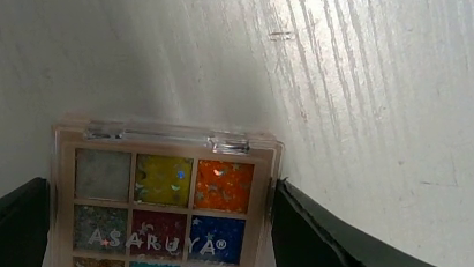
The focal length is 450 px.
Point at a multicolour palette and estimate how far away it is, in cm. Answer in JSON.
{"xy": [163, 208], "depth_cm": 14.3}
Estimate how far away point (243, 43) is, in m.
0.136
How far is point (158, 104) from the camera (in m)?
0.142
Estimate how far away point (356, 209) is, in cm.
15.0
